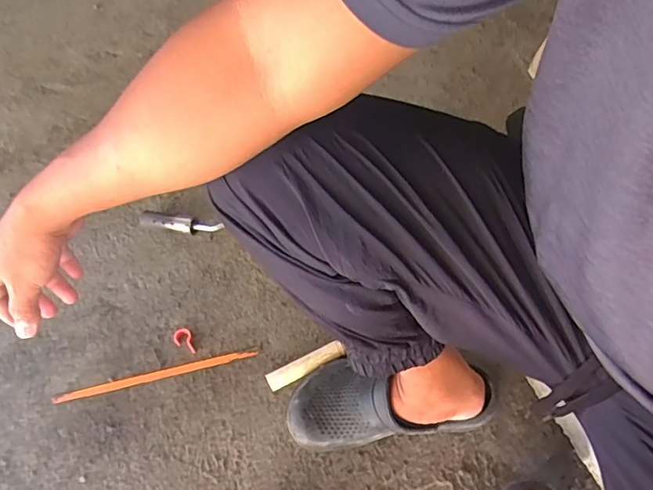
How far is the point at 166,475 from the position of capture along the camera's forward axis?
2.306ft

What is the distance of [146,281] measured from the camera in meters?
0.849

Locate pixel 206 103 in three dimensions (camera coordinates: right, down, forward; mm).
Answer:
(-73, -86, 312)

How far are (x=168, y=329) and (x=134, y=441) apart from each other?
0.168 metres

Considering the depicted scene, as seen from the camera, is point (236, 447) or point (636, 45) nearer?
point (636, 45)

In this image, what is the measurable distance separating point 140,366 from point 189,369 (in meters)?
0.075

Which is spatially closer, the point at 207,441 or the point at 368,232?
the point at 368,232

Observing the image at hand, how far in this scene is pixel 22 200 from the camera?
1.357 feet

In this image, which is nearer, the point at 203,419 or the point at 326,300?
the point at 326,300

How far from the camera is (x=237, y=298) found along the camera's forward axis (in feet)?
2.739

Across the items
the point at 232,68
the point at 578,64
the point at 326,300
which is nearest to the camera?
the point at 578,64

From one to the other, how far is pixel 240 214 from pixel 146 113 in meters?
0.108

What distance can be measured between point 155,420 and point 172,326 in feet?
0.471

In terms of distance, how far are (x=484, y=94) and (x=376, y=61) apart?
32.13 inches

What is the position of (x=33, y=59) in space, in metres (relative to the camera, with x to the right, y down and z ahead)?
(-0.633, -0.401, 1.107)

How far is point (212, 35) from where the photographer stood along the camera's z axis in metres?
0.308

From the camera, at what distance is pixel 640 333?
1.115 ft

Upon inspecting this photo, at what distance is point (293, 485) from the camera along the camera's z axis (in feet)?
2.283

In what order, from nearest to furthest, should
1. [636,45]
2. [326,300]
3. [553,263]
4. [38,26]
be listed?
[636,45], [553,263], [326,300], [38,26]

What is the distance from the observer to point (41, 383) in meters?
0.766

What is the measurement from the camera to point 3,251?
0.423 metres

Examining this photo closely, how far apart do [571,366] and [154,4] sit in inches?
46.81

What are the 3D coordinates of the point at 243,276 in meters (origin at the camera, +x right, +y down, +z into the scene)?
(-0.137, 0.053, 0.853)
